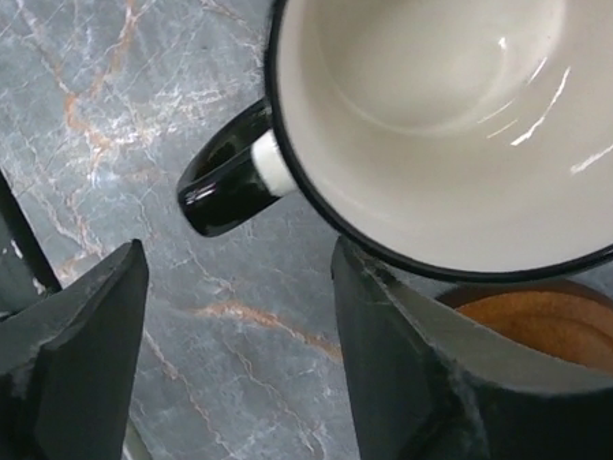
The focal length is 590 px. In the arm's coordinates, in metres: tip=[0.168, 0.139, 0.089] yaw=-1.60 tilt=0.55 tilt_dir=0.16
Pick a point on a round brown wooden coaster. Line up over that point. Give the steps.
Round brown wooden coaster: at (560, 315)
Going straight down, the gripper lands at: (267, 157)
Offset right in the picture ≈ 0.113 m
Offset up in the picture ≈ -0.055 m
Picture right, in the arm's axes = (cos(yaw), sin(yaw)) = (cos(-1.60), sin(-1.60)) = (-0.029, -1.000)
Picture up, in the arm's axes = (-sin(yaw), cos(yaw)) = (1.000, -0.029)
Move = offset right × picture right + offset up × picture up = 0.113 × (-0.029, -1.000) + (-0.055) × (1.000, -0.029) = (-0.058, -0.111) m
New position = tip + move = (0.168, 0.139) + (-0.058, -0.111) = (0.110, 0.028) m
Length of the move = √((-0.058)² + (-0.111)²) = 0.125 m
Already lined up (within 0.02 m)? 0.125 ≥ 0.02, so no
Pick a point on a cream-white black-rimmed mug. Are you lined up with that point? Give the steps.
Cream-white black-rimmed mug: at (535, 27)
Going straight down, the gripper lands at: (267, 157)
Offset right in the picture ≈ 0.087 m
Offset up in the picture ≈ 0.051 m
Picture right, in the arm's axes = (cos(yaw), sin(yaw)) = (cos(-1.60), sin(-1.60)) = (-0.029, -1.000)
Picture up, in the arm's axes = (-sin(yaw), cos(yaw)) = (1.000, -0.029)
Move = offset right × picture right + offset up × picture up = 0.087 × (-0.029, -1.000) + 0.051 × (1.000, -0.029) = (0.048, -0.088) m
New position = tip + move = (0.168, 0.139) + (0.048, -0.088) = (0.216, 0.051) m
Length of the move = √(0.048² + (-0.088)²) = 0.100 m
Lined up (within 0.02 m)? 0.100 ≥ 0.02, so no
